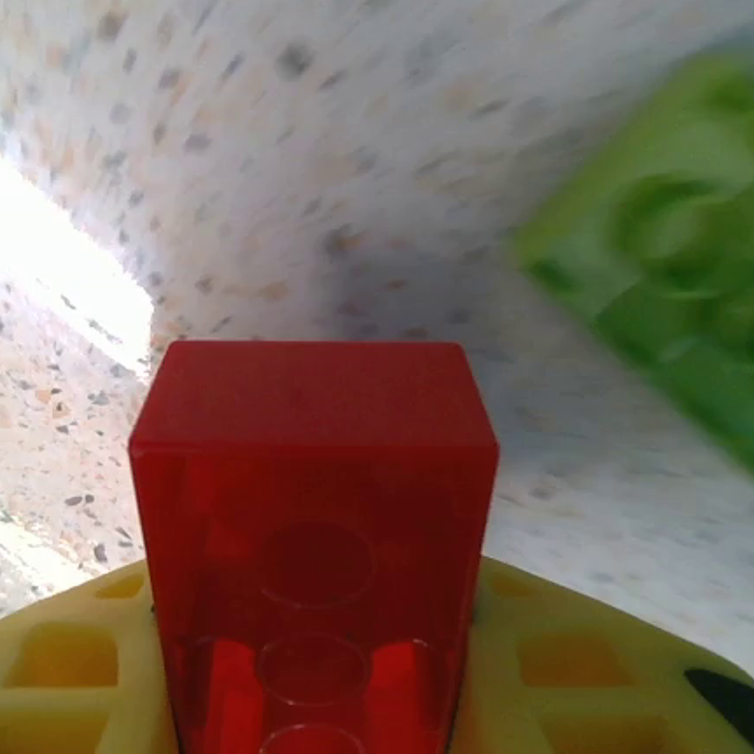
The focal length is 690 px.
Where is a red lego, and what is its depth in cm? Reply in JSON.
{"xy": [314, 478], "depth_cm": 5.9}
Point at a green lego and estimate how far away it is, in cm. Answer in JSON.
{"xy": [702, 242], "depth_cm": 8.2}
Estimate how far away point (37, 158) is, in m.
0.09
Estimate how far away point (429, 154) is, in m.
0.09
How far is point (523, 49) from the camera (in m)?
0.08
